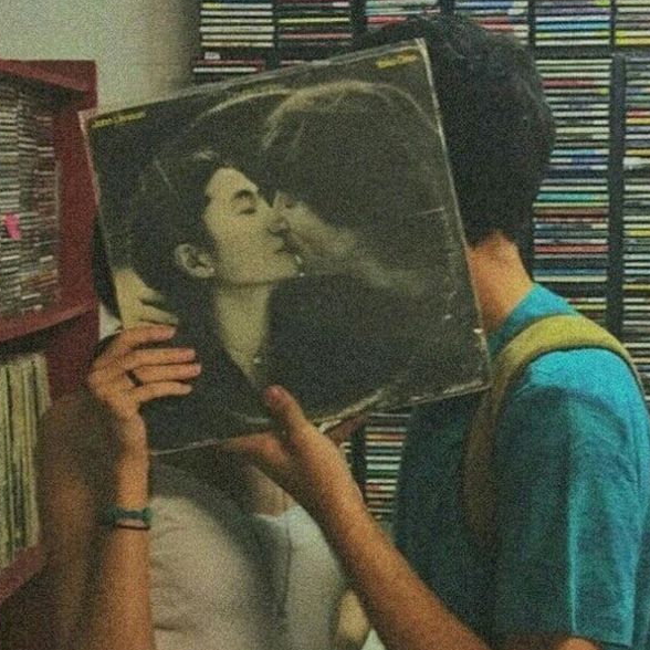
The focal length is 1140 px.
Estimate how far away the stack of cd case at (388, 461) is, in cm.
220.1
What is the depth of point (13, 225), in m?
2.052
